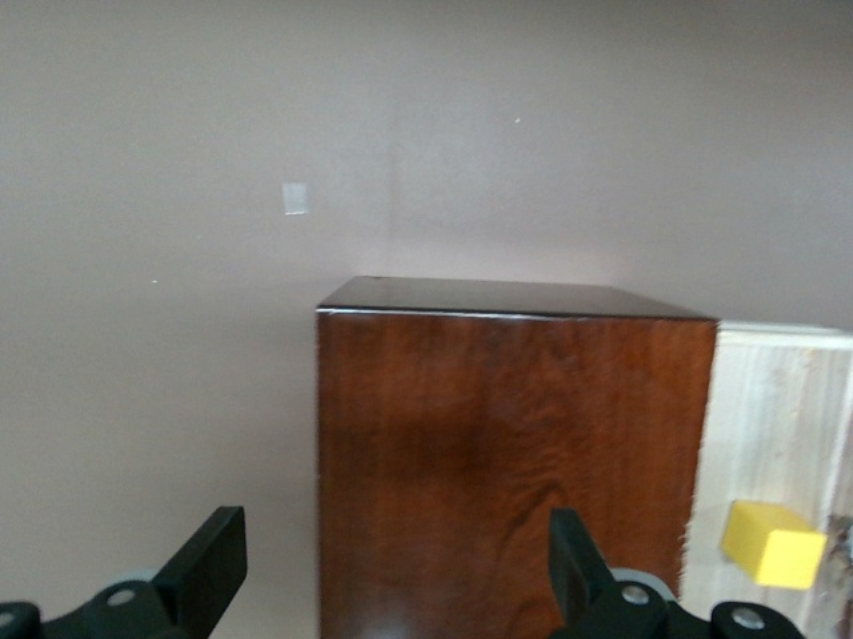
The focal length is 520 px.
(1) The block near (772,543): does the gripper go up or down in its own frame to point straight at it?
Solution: down
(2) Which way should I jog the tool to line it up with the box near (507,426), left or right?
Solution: right
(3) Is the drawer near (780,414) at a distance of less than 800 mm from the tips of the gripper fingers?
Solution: yep
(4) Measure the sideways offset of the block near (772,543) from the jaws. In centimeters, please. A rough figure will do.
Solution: right 29
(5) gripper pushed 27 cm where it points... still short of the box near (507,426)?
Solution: nope
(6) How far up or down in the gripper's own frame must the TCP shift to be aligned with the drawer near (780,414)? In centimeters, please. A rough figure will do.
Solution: down 4
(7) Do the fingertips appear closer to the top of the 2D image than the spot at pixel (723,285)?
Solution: nope
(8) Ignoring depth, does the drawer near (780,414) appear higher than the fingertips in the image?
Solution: yep
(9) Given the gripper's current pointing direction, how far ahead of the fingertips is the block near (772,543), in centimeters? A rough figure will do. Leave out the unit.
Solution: 24
